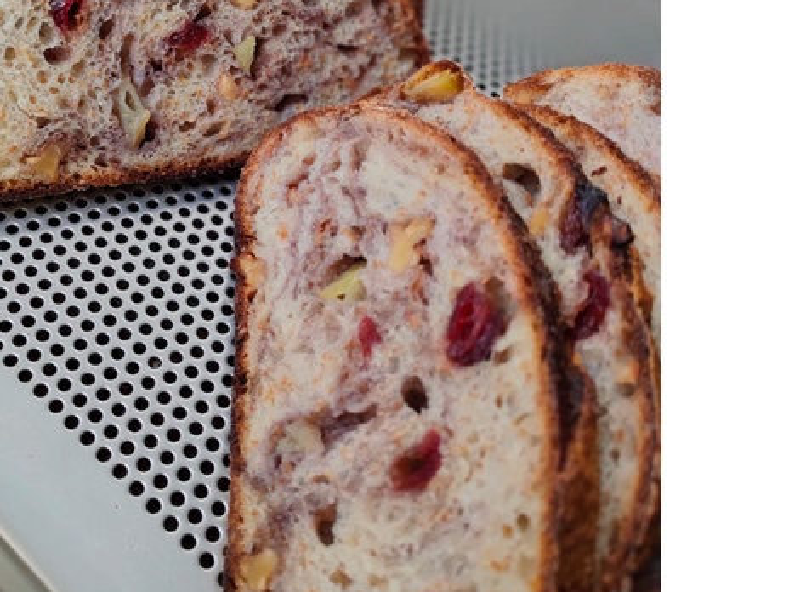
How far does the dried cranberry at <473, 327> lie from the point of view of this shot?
About 0.346 meters.
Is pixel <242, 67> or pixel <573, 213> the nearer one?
Pixel <573, 213>, I think.
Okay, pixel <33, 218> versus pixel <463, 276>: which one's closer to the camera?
That would be pixel <463, 276>.
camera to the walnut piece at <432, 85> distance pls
Approximately 0.392 meters.
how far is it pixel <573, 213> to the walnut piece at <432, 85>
Around 0.054 meters, point to point.
